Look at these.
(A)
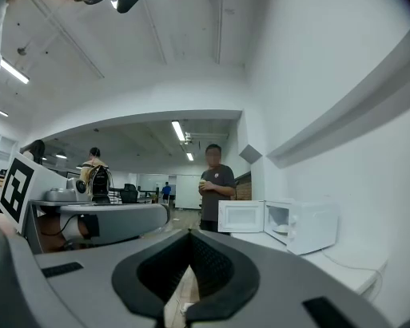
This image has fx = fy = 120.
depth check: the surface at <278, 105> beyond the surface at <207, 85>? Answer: no
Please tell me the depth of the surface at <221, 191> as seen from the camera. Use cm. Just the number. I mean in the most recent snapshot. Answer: 126
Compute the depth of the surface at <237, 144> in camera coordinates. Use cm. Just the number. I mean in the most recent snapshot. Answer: 279
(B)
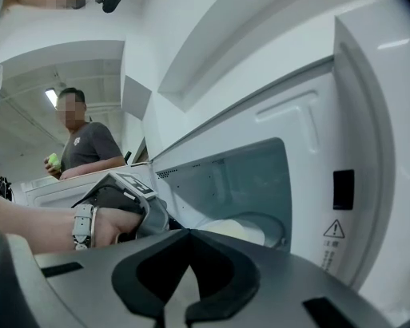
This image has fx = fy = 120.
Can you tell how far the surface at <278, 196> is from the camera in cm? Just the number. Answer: 31
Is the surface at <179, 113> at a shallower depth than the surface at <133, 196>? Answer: no
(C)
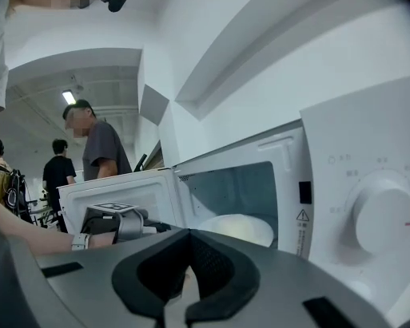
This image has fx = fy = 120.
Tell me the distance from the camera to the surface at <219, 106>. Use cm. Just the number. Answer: 66
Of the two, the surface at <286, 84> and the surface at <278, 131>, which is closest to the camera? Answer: surface at <278, 131>
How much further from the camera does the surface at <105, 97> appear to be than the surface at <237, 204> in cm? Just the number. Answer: 166
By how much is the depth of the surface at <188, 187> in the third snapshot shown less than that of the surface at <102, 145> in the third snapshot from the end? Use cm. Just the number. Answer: 370
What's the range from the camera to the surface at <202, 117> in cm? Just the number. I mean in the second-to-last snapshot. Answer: 64
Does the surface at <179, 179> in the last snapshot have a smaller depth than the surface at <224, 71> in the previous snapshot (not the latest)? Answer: yes
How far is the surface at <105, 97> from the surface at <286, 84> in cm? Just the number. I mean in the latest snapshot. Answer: 344
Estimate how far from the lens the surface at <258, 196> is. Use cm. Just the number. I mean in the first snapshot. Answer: 136
